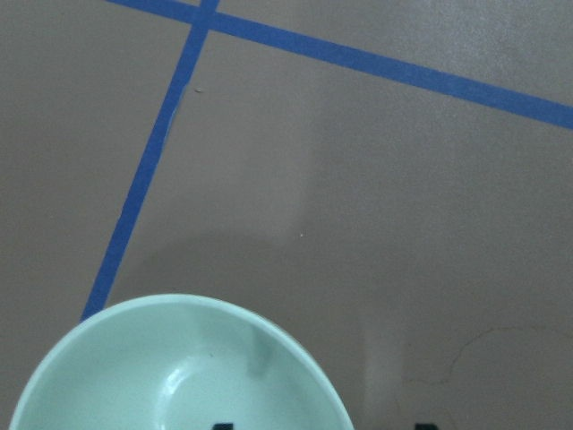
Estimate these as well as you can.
Question: The bowl at x=180, y=377 is less than 8 centimetres from camera, true? (Y/N)
Answer: N

Question: Estimate, in the real 3D scene, the distance from the bowl at x=180, y=377 to point x=545, y=93. [cm]
Answer: approx. 21.5 centimetres

Question: Point x=314, y=44 — depth in cm?
Answer: approx. 20.7 centimetres

Question: how far is point x=192, y=124 from point x=265, y=249 in real life
[cm]
Answer: approx. 7.5 centimetres

Question: how far away is point x=373, y=331 from the camera in this shot
[cm]
Answer: approx. 19.1 centimetres

